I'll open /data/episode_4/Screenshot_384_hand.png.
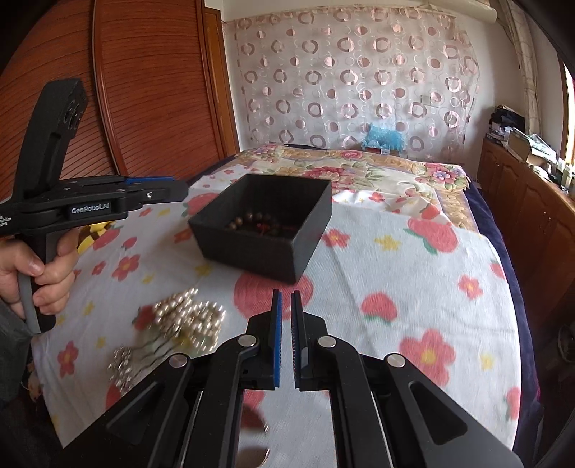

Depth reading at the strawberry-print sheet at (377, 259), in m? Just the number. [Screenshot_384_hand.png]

0.230

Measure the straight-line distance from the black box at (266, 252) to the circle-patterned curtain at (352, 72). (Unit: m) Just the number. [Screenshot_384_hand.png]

1.992

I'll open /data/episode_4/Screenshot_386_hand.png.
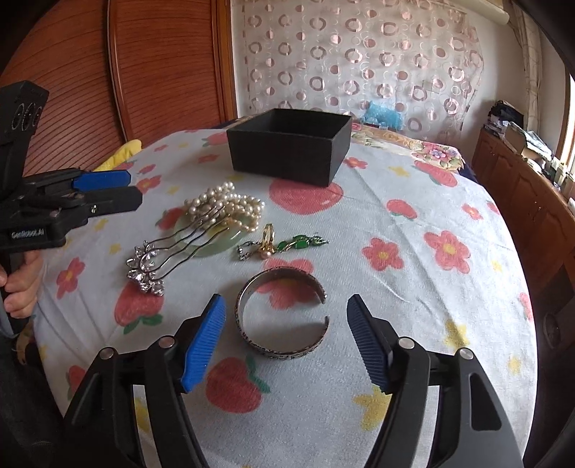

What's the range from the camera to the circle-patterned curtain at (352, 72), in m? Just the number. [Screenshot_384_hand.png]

1.420

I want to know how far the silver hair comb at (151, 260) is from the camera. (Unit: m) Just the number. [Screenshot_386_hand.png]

0.170

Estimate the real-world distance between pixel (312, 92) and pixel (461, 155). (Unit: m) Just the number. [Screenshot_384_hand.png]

1.476

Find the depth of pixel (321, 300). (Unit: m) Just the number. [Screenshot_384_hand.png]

0.200

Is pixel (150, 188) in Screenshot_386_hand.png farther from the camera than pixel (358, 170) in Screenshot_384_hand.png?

Nope.

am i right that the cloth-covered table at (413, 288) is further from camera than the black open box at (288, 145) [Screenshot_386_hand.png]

Nope.

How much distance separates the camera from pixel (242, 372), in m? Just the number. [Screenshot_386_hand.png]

0.110

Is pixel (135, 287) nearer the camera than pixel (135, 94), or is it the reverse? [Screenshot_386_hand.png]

pixel (135, 287)

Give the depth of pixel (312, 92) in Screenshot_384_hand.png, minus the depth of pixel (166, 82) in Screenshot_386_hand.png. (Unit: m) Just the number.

0.912

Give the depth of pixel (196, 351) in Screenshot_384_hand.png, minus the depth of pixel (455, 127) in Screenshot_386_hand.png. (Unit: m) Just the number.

-1.182

